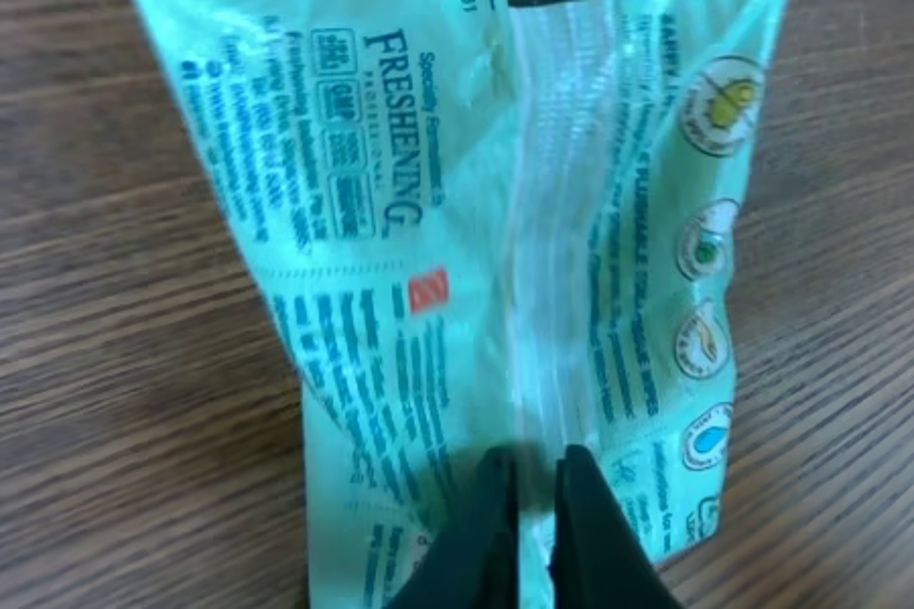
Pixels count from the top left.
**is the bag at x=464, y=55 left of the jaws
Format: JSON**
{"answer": true}

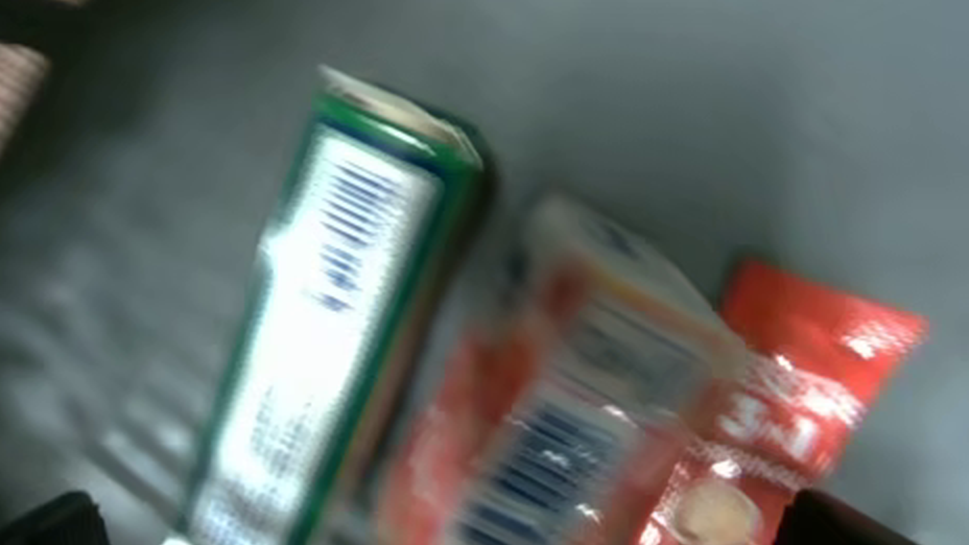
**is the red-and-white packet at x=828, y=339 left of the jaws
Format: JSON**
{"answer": false}

